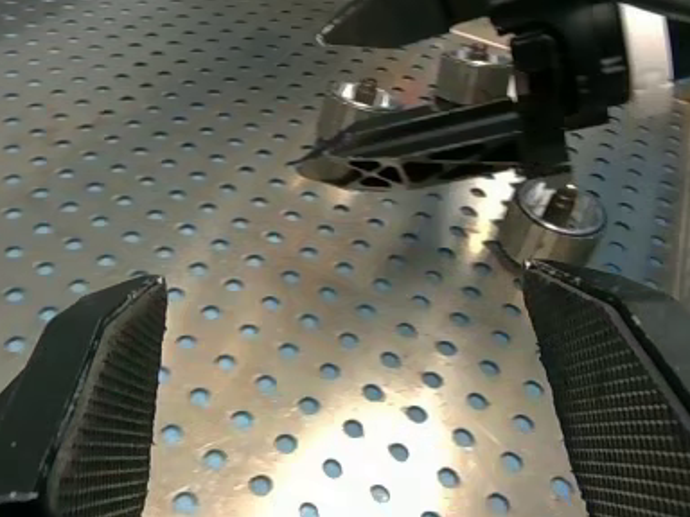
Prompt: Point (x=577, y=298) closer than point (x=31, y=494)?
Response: No

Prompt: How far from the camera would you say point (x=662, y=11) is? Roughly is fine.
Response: About 17 cm

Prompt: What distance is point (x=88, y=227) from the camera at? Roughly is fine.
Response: About 26 cm

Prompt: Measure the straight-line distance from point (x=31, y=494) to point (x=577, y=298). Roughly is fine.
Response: About 7 cm

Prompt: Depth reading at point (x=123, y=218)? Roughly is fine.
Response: About 27 cm

